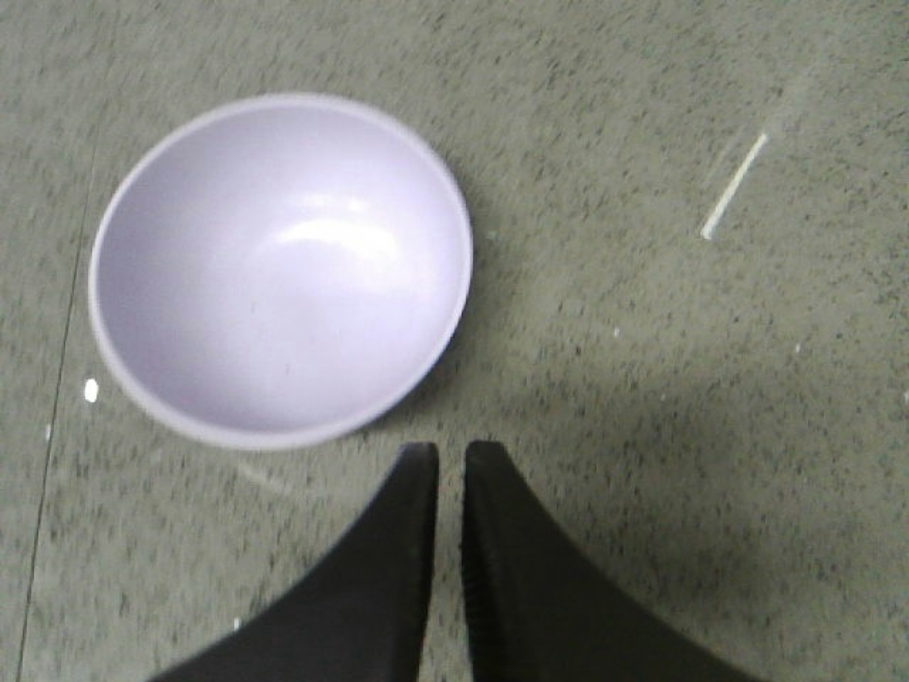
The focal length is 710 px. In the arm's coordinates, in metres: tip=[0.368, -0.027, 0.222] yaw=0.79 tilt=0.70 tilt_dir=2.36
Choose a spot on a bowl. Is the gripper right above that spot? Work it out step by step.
Bowl: at (279, 273)
Where the gripper would land: (442, 528)
Offset right in the picture: about -0.071 m
Offset up in the picture: about 0.103 m
Picture right, in the arm's axes = (cos(yaw), sin(yaw)) = (cos(0.79), sin(0.79)) = (0.704, 0.710)
Picture up, in the arm's axes = (-sin(yaw), cos(yaw)) = (-0.710, 0.704)
Move = offset right * picture right + offset up * picture up = -0.071 * (0.704, 0.710) + 0.103 * (-0.710, 0.704) = (-0.123, 0.022) m
Target = tip + move = (0.368, -0.027) + (-0.123, 0.022) = (0.245, -0.005) m
Length of the move = sqrt((-0.123)^2 + 0.022^2) = 0.125 m
Lined up (within 0.02 m)? 0.125 >= 0.02, so no
